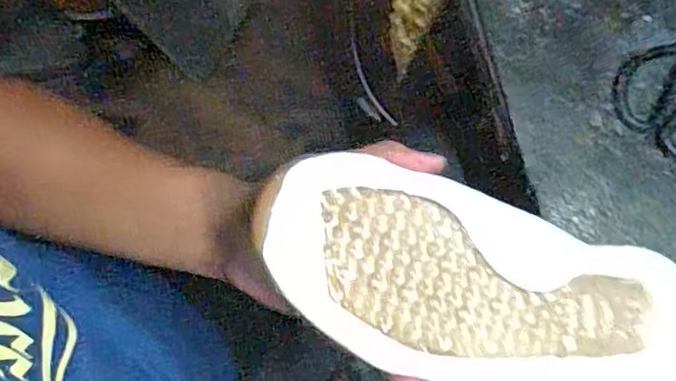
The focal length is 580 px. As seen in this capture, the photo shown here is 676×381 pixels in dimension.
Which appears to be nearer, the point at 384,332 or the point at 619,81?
the point at 384,332

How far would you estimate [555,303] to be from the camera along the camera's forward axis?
0.362 metres

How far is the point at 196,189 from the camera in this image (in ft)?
1.157

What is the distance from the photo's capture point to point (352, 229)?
316mm

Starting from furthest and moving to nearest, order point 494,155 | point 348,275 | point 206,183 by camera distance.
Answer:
point 494,155, point 206,183, point 348,275

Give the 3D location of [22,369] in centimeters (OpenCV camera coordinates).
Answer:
(-14.0, 7.9, 25.9)

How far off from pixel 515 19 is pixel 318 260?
32.9cm

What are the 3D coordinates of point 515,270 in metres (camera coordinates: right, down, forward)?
(0.106, 0.048, 0.349)

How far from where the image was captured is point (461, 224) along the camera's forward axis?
0.344 meters

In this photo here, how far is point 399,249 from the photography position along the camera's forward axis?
32.8 cm

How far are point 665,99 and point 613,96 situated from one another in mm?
45

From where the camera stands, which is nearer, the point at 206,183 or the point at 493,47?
the point at 206,183

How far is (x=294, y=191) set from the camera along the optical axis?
0.289 meters

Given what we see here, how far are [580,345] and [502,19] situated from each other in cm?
28.6

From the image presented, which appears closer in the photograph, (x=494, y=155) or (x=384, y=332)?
(x=384, y=332)

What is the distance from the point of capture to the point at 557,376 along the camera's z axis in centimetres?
35.0

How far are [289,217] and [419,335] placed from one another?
106mm

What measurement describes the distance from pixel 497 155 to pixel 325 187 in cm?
23.5

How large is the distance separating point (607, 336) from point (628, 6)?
308mm

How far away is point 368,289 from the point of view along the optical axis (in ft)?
1.042

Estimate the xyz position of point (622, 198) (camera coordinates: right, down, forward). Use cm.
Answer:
(23.5, 0.7, 48.1)

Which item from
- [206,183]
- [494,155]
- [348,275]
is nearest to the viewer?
[348,275]

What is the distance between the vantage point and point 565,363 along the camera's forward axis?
1.175ft
